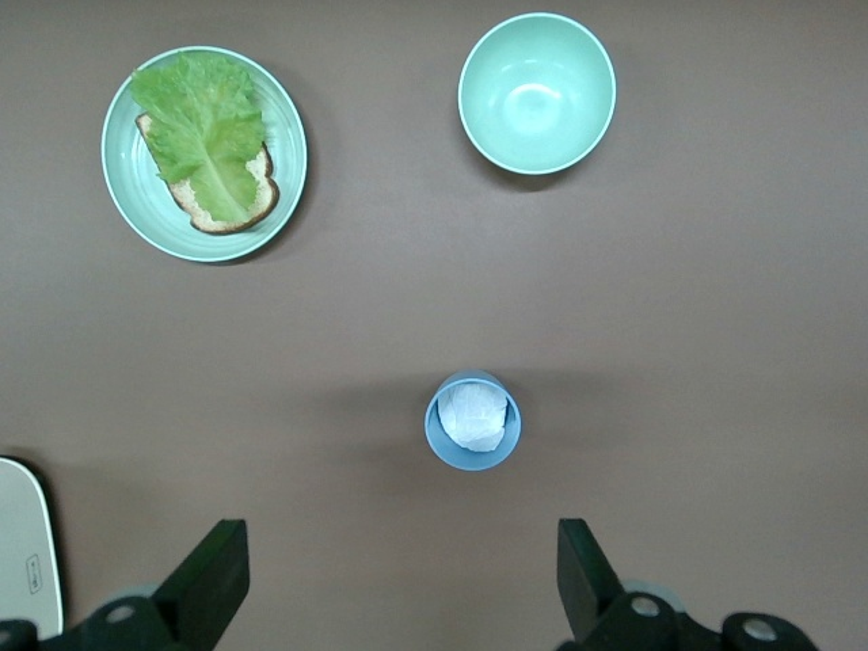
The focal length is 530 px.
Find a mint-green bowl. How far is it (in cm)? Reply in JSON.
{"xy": [537, 77], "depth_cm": 48.6}
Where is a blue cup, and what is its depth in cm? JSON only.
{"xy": [459, 457], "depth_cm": 47.0}
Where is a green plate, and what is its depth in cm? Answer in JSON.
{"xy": [145, 204], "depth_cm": 51.7}
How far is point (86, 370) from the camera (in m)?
0.554
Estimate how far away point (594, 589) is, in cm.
11.4
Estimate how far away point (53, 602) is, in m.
0.559
